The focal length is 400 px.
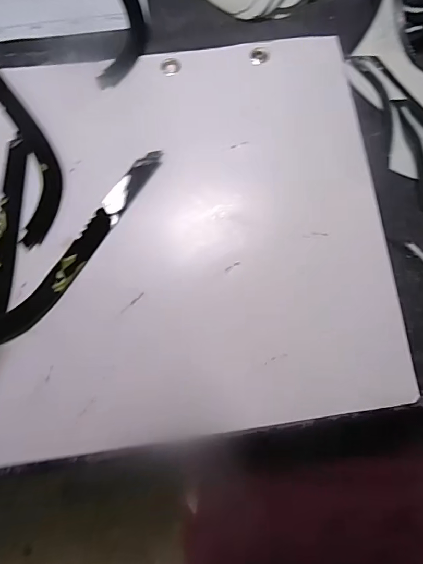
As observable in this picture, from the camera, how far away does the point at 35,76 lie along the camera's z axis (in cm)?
33.6

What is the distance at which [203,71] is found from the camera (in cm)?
33.8

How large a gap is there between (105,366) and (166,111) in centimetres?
21.5

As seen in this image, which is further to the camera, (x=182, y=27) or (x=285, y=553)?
(x=285, y=553)

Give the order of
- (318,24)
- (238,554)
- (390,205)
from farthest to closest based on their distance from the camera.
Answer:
(238,554) → (318,24) → (390,205)

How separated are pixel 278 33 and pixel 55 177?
23.9 cm

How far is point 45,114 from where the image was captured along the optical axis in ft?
1.078

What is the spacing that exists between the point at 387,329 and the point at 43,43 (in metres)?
0.390

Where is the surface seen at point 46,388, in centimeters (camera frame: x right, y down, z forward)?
(-11.7, 7.4, 30.1)

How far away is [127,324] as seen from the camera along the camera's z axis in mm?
317

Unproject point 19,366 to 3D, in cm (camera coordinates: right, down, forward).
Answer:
(-13.7, 5.8, 30.1)

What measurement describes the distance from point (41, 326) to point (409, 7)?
15.51 inches

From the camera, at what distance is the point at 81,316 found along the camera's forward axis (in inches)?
12.17

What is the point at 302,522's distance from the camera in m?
0.398

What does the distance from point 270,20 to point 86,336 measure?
1.059 ft

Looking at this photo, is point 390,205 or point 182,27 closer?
point 390,205

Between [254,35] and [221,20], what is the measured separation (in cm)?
3.4

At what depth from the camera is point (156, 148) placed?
32.7cm

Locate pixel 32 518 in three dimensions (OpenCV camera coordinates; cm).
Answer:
(-41.7, 54.7, 102.5)

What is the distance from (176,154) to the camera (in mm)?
327

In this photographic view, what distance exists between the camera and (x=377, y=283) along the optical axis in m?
0.308

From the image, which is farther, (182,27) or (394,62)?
(182,27)

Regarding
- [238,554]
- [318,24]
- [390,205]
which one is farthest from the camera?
[238,554]
